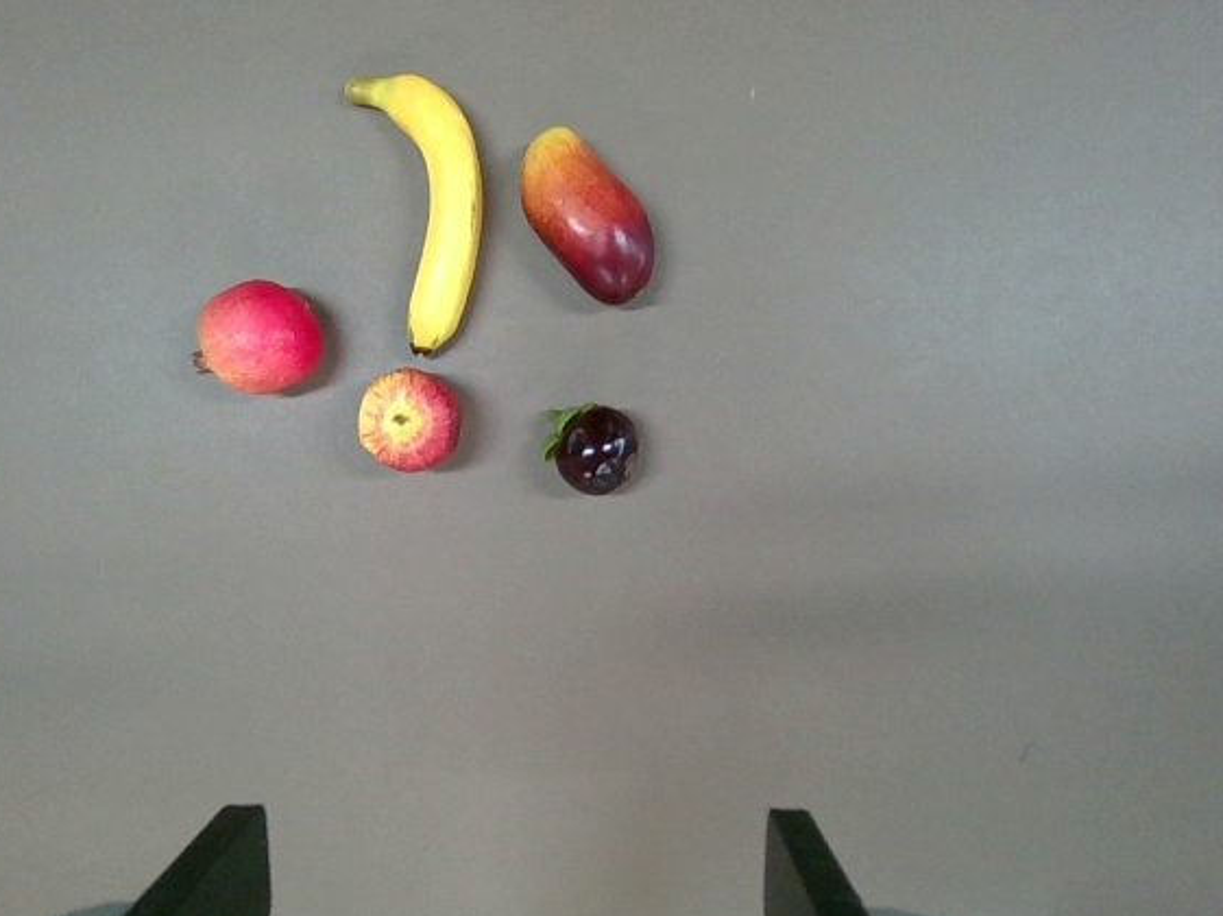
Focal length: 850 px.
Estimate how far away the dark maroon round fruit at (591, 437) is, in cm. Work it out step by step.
Physical size ≈ 6.1 cm
Edge pixels: (591, 404), (591, 493)
Apparent size = 493 − 404 = 89 px
Distance = focal length × physical size / apparent size = 850 × 6.1 / 89 = 58.3 cm
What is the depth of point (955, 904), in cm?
66.8
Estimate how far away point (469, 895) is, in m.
0.676
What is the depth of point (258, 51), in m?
0.583
